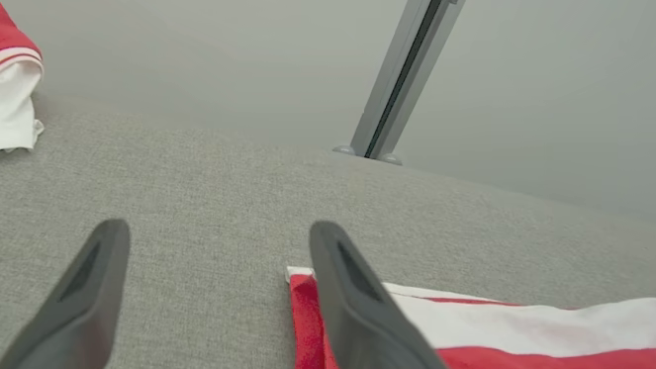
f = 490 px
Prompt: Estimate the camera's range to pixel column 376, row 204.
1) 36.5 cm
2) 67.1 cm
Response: 1) 36.5 cm

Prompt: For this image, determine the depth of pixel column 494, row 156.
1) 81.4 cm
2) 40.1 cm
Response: 1) 81.4 cm

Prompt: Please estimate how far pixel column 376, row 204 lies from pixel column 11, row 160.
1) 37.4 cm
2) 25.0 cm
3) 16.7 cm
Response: 2) 25.0 cm

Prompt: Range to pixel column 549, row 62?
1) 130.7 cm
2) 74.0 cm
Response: 2) 74.0 cm

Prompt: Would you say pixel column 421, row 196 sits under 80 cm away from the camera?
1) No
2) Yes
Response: 2) Yes

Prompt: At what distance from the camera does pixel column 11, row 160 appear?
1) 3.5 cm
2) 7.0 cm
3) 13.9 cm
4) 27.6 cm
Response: 4) 27.6 cm

